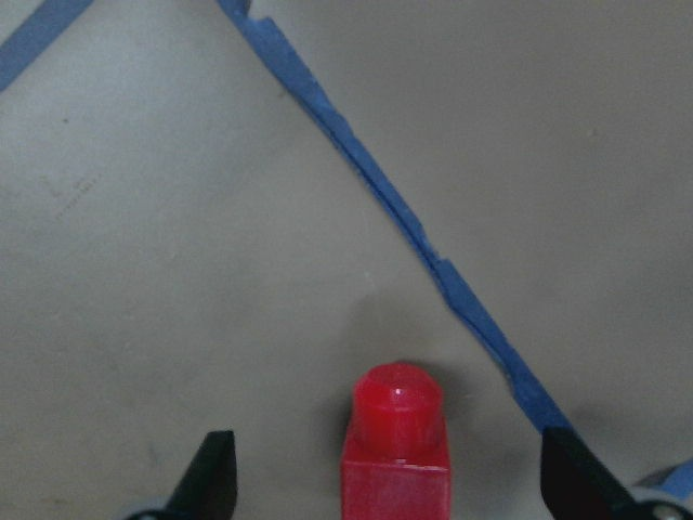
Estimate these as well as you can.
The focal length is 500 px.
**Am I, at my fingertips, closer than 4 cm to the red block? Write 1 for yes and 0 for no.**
1

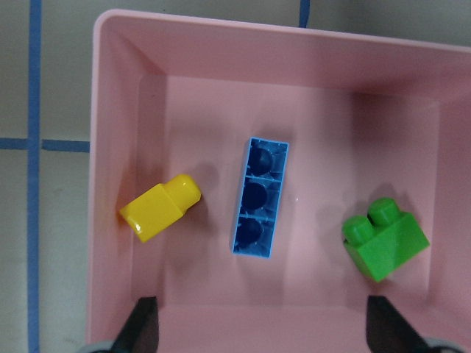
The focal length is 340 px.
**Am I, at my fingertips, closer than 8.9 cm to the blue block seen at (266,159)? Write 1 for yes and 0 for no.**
0

